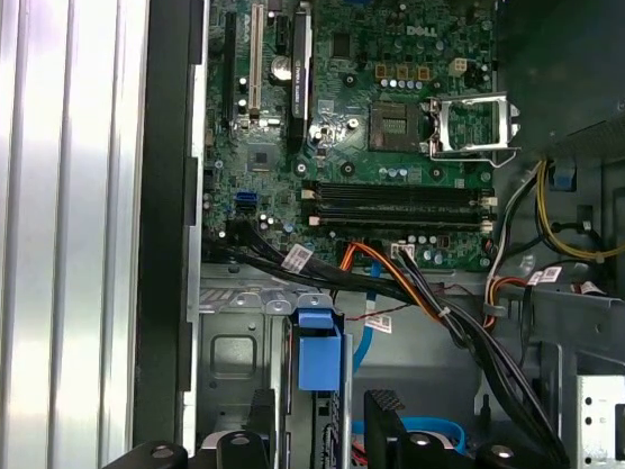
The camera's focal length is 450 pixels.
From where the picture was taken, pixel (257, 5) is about 36.0 centimetres away.
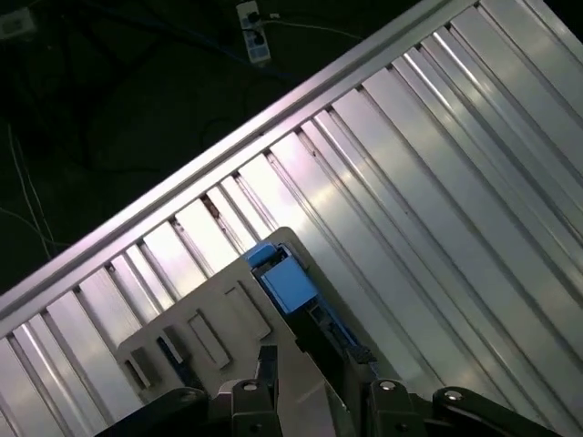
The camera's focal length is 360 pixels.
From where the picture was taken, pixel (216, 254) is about 36.5 centimetres away.
